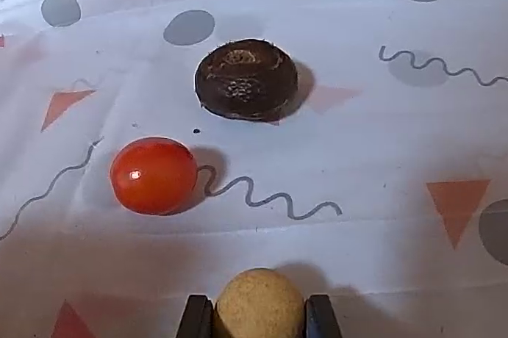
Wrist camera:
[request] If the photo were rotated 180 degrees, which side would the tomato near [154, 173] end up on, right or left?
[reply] Right.
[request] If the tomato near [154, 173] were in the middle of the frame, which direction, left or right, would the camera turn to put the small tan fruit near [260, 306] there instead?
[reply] Right.
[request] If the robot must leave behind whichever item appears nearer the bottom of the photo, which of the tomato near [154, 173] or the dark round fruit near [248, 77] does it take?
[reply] The dark round fruit.
